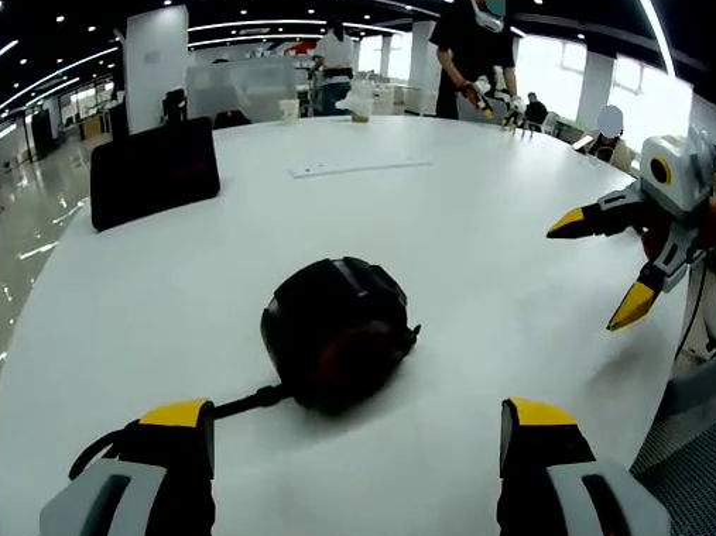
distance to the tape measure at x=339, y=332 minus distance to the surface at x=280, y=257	-17.0 cm
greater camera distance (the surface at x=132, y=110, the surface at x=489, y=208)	The surface at x=132, y=110
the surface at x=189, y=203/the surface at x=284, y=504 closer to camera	The surface at x=284, y=504
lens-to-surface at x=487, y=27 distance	110.6 cm
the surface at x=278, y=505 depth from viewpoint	12.9 cm
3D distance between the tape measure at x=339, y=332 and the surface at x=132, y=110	541.9 cm
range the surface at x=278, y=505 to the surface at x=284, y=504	0.4 cm
